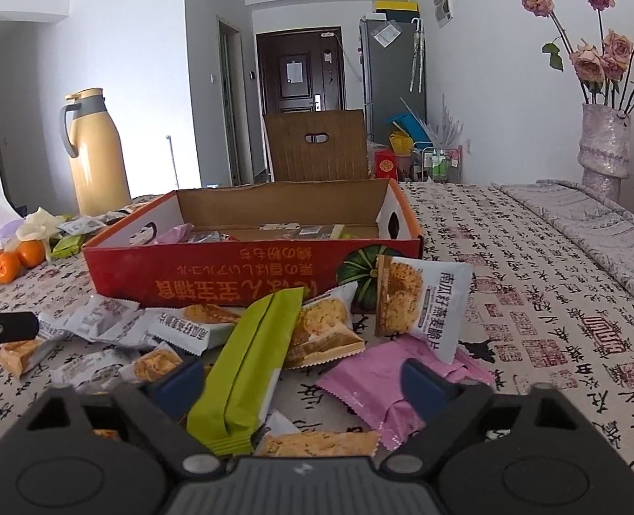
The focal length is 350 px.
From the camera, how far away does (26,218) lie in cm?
47.9

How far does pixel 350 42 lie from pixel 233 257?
4.870 meters

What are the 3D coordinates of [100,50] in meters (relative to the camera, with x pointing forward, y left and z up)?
(2.317, 1.961, 1.972)

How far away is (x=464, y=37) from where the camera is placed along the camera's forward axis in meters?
1.601

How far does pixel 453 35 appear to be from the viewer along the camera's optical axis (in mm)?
1785

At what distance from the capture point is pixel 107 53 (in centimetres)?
233.4

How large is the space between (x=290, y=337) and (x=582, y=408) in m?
0.215

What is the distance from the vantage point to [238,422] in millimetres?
147

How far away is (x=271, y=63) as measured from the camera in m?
4.318

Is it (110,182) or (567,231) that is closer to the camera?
(567,231)

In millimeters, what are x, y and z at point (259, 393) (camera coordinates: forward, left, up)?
(170, 30, -71)

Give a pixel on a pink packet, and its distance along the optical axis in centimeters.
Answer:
[383,387], 18.9 centimeters

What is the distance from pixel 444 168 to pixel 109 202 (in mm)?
1805

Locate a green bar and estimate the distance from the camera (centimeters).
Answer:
(252, 364), 18.4 centimeters

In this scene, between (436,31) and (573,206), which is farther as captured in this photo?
(436,31)

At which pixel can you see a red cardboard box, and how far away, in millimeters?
(229,271), 288 millimeters

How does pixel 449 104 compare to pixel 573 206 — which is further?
pixel 449 104

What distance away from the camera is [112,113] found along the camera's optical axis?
2579 mm

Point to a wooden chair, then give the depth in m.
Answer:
[317,145], 1.283 m

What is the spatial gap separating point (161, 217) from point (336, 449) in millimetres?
414

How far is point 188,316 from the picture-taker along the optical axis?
26.2 centimetres
